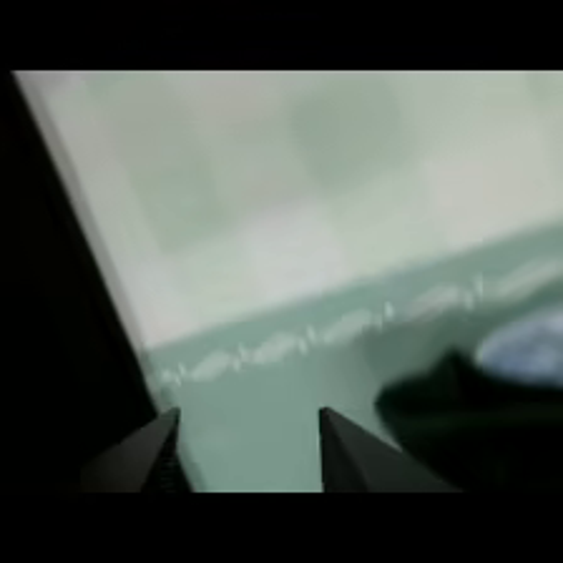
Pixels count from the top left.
### How far does point [262, 245] lie from the point of view of this shot? Tell me briefly.
About 25.2 centimetres from the camera.

### How far does point [428, 89] lie from the point of view of this shot? Tell me briefly.
About 20.7 centimetres from the camera.

### How far does point [177, 330] lie from the point of view of this shot? Tell me briefly.
About 28.4 centimetres from the camera.

### How far does point [194, 184] lie from the point of view of this shot? Tell me briefly.
About 25.4 centimetres from the camera.

### How far does point [152, 162] lie from the point of view of this shot? Tell me briefly.
About 25.9 centimetres from the camera.

